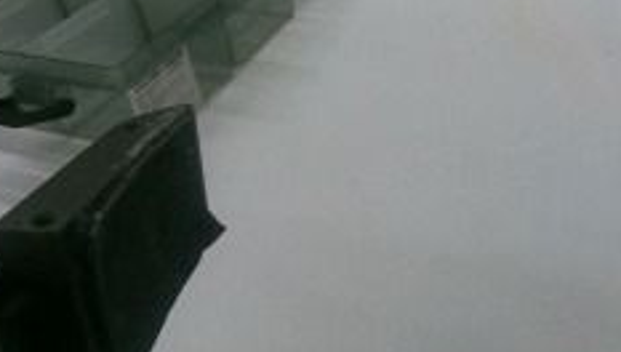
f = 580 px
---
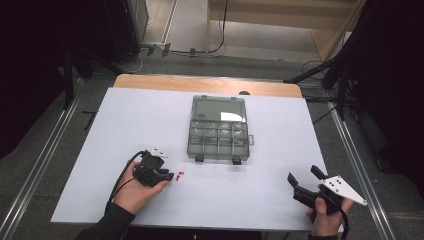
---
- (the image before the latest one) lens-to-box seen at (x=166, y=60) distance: 23.2 cm
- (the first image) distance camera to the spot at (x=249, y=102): 26.6 cm
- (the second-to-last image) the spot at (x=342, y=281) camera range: 18.3 cm
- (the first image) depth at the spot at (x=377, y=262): 18.6 cm
